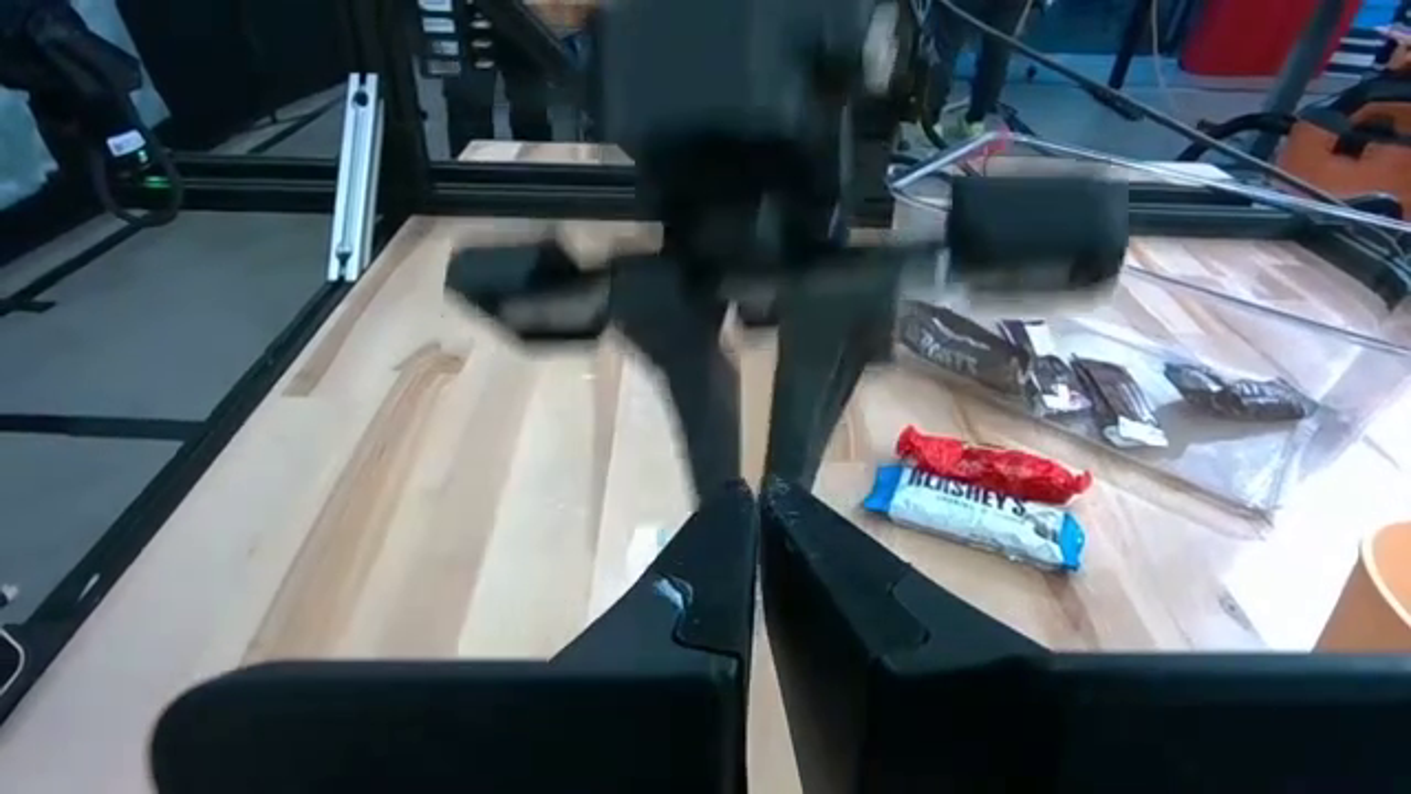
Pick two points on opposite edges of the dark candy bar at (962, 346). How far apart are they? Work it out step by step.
True size ≈ 3.0 cm
Edges: (950, 372), (975, 322)
Size in pixels = √((975 − 950)² + (372 − 322)²) = 56 px
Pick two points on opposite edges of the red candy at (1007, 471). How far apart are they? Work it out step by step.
True size ≈ 8.1 cm
Edges: (898, 444), (1082, 490)
Size in pixels = √((1082 − 898)² + (490 − 444)²) = 190 px
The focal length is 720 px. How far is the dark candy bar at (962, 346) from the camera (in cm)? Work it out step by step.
Depth = focal length × true size / size in pixels = 720 × 3.0 / 56 = 38.6 cm
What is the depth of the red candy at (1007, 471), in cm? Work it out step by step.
Depth = focal length × true size / size in pixels = 720 × 8.1 / 190 = 30.7 cm
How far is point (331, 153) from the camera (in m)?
0.615
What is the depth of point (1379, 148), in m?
2.219
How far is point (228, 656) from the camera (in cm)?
25.7
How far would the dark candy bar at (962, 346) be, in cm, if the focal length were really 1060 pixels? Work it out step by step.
Depth = focal length × true size / size in pixels = 1060 × 3.0 / 56 = 56.8 cm
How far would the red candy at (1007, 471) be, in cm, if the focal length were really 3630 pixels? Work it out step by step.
Depth = focal length × true size / size in pixels = 3630 × 8.1 / 190 = 154.8 cm
